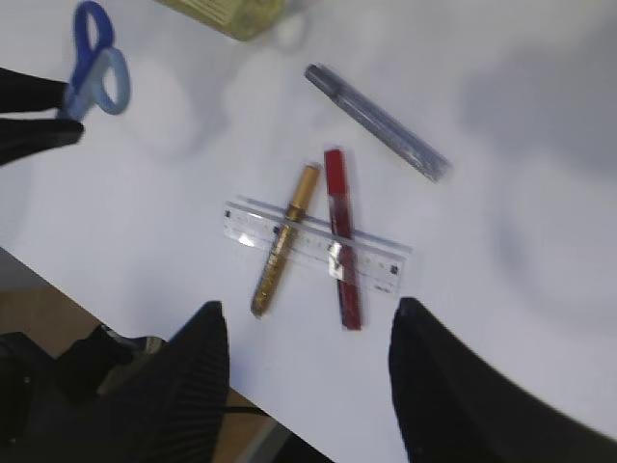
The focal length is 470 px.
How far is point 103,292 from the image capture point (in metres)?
0.503

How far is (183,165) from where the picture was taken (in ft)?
1.451

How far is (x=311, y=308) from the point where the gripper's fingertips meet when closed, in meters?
0.253

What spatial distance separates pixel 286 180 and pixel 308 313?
0.107 meters

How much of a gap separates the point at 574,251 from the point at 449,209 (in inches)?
2.98

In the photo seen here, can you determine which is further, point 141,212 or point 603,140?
point 141,212

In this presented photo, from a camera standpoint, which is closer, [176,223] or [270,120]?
[270,120]

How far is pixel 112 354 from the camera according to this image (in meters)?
0.491

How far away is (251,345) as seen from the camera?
15.78 inches

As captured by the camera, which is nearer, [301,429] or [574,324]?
[574,324]

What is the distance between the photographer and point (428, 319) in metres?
0.104

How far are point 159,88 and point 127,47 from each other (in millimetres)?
66

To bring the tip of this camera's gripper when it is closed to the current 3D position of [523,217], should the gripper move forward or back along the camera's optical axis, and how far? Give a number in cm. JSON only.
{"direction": "forward", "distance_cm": 17.2}

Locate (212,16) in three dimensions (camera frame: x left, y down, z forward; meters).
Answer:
(0.073, -0.147, 0.356)

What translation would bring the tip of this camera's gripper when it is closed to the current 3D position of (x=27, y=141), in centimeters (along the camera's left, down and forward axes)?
(15.1, -6.4, 13.6)

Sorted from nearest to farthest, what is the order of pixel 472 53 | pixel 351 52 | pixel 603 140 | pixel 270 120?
1. pixel 603 140
2. pixel 472 53
3. pixel 351 52
4. pixel 270 120

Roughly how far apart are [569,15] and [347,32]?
0.146 meters

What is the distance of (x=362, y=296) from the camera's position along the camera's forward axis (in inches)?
13.70

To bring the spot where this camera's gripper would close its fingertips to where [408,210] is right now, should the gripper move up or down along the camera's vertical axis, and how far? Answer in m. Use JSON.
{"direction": "up", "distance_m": 0.027}

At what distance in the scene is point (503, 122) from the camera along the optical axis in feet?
0.981

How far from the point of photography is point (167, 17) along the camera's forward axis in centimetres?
45.3

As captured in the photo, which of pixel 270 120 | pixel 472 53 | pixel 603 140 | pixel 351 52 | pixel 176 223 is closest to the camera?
pixel 603 140

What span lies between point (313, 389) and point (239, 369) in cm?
7.4

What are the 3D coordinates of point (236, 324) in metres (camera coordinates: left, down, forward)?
(0.064, 0.096, 0.409)

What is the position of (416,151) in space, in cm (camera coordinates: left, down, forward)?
(-7.2, -4.1, 31.9)

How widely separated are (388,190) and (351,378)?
0.466 feet

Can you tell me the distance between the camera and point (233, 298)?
1.347ft
